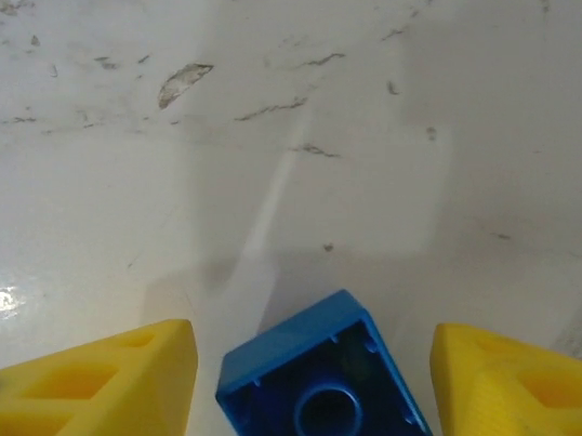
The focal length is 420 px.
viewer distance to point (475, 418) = 7.0 centimeters
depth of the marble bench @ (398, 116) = 10.0 centimeters
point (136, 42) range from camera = 9.5 centimeters
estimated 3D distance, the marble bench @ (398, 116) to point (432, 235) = 3.0 centimeters
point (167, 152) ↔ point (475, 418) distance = 8.1 centimeters
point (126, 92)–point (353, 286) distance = 6.8 centimeters
